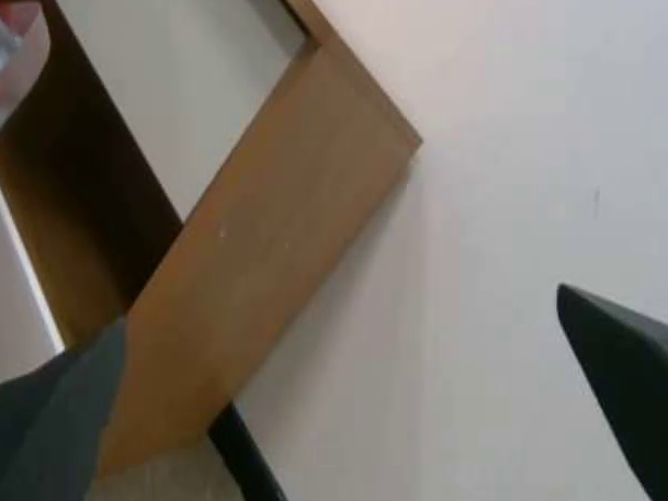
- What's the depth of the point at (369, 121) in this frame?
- 527 millimeters
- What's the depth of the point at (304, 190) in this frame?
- 515 millimeters
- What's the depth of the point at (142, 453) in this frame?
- 643 millimeters
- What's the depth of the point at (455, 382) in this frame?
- 672 millimeters
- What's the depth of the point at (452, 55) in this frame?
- 688 millimeters
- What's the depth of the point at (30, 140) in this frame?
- 714 millimeters
